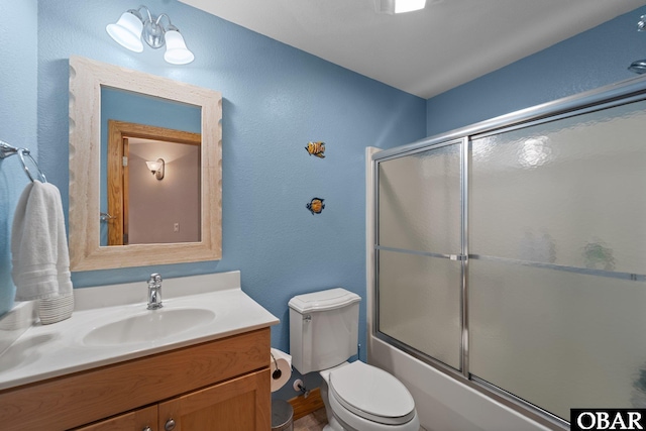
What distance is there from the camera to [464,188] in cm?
149

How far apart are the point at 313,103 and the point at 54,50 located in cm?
126

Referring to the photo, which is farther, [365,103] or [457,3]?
[365,103]

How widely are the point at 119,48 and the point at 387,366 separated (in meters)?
2.44

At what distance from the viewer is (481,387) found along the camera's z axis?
142 cm

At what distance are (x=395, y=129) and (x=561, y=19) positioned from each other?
1.12 meters

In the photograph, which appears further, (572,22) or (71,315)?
(572,22)

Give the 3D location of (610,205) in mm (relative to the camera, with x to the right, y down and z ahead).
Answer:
(1128, -40, 1059)

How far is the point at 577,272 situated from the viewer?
1.14 meters

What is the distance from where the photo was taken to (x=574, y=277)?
3.77 feet

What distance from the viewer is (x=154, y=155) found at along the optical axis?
133 centimetres

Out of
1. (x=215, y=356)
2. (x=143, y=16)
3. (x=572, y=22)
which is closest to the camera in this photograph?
(x=215, y=356)

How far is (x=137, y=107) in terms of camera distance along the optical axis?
1.28m

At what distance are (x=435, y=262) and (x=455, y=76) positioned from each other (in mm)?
1494

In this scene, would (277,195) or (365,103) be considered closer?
(277,195)

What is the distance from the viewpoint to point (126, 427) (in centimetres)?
82

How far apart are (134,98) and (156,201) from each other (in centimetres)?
49

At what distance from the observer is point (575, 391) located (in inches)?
45.3

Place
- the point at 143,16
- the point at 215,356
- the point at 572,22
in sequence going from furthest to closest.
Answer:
the point at 572,22 → the point at 143,16 → the point at 215,356

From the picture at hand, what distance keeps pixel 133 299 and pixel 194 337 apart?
55cm

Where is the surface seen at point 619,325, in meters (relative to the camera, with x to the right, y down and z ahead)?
(1.16, 0.43, 1.05)

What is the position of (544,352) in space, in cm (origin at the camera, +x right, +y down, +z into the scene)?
(102, 63, 124)

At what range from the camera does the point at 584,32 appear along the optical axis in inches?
62.5
